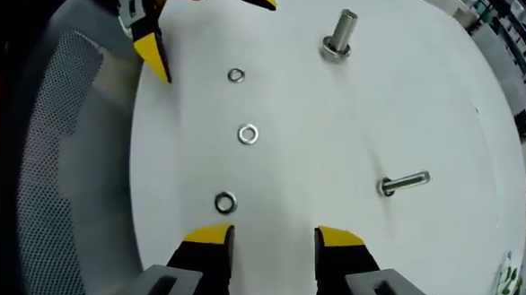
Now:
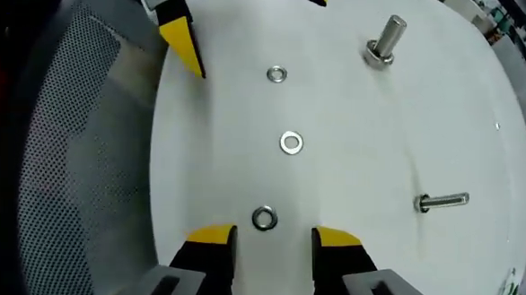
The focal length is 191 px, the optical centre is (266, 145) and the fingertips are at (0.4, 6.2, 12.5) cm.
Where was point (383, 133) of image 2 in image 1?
[339, 121]
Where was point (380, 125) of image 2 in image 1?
[335, 114]
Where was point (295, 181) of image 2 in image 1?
[253, 168]
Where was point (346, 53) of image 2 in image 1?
[305, 50]
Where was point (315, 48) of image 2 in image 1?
[273, 49]
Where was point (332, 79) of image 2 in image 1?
[288, 75]
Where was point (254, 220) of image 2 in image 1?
[216, 205]
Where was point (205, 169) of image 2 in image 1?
[176, 163]
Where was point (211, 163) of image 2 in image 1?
[181, 158]
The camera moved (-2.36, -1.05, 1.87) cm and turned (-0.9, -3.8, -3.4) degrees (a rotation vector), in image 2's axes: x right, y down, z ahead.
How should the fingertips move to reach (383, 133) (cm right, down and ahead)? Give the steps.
Same point in image 1: (339, 121)
Lens distortion: too large to triangulate
Depth ≈ 15.4 cm
Right of the camera ≈ 11.0 cm
Down from the camera ≈ -1.2 cm
Offset = (right, down, depth) − fingertips = (11.0, -1.2, 15.4) − (0.4, 6.2, 12.5) = (10.6, -7.4, 2.9) cm
Would closing now pinch that exact spot? no
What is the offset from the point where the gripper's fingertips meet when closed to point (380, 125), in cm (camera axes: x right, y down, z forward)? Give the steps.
Same point in image 1: (335, 114)
Lens distortion: too large to triangulate
Depth ≈ 15.6 cm
Right of the camera ≈ 10.7 cm
Down from the camera ≈ -1.9 cm
Offset = (right, down, depth) − fingertips = (10.7, -1.9, 15.6) − (0.4, 6.2, 12.5) = (10.3, -8.1, 3.1) cm
Would closing now pinch that exact spot? no
